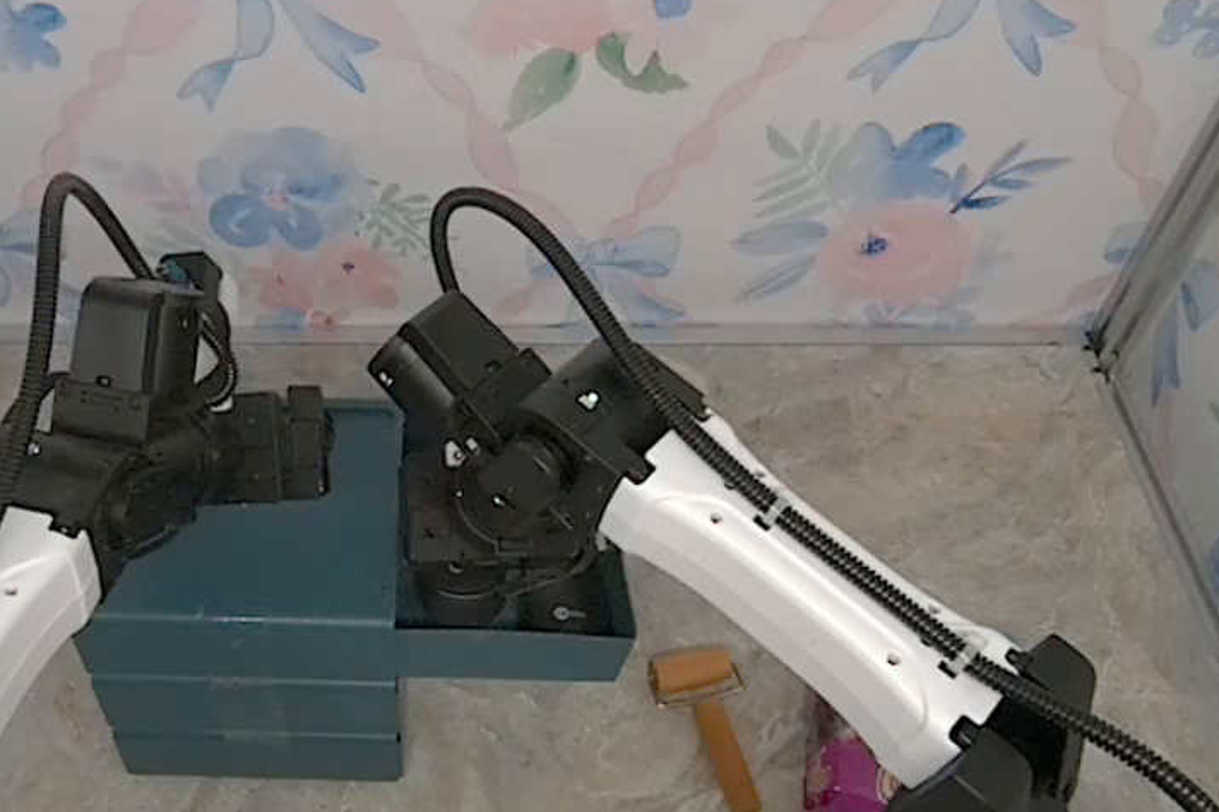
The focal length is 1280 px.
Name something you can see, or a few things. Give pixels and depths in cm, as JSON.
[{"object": "teal drawer cabinet", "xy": [257, 638], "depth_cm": 77.4}, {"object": "purple snack bag", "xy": [848, 790], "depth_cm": 88.2}]
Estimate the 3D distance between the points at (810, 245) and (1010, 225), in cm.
18.0
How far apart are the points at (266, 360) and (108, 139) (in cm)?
24.7
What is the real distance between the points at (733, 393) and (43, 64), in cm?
67.3
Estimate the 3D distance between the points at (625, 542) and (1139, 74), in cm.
77.1
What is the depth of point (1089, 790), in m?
0.947
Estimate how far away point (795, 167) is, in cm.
113.6
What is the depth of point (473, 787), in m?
0.948
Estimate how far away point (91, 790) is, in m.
0.946
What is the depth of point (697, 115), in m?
1.098
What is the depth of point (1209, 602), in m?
1.111
